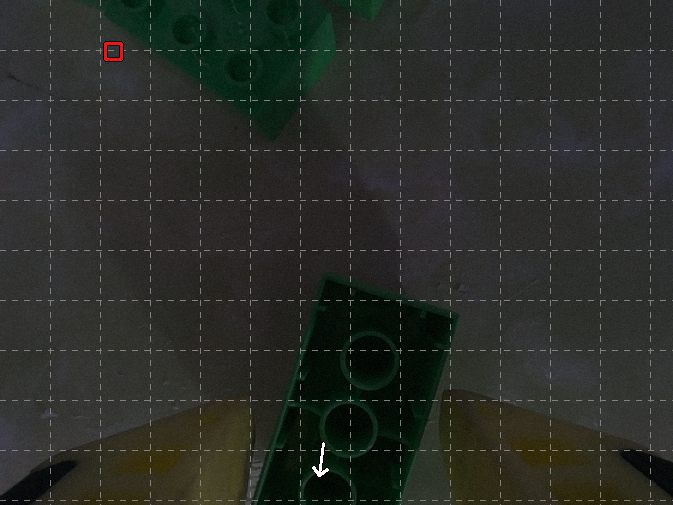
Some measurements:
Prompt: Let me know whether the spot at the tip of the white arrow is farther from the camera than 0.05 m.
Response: Yes

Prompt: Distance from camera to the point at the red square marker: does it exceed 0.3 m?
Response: No

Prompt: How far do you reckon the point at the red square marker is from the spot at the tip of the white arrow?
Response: 0.130 m

